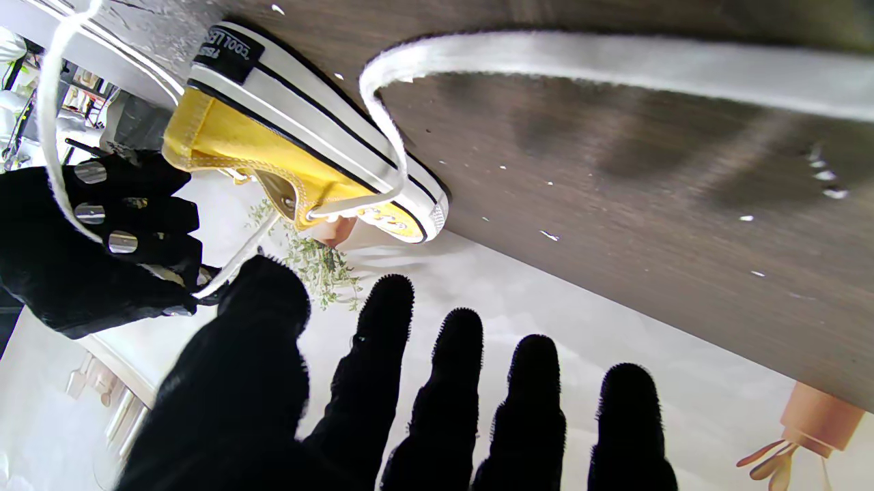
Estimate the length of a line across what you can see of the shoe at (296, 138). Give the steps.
Real size ~ 18.1 cm
Edge pixels: (187, 82), (446, 216)
Apparent size = sqrt((446 - 187)**2 + (216 - 82)**2) = 292 px
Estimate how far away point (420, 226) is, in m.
0.288
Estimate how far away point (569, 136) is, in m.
0.125
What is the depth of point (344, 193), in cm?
22.9
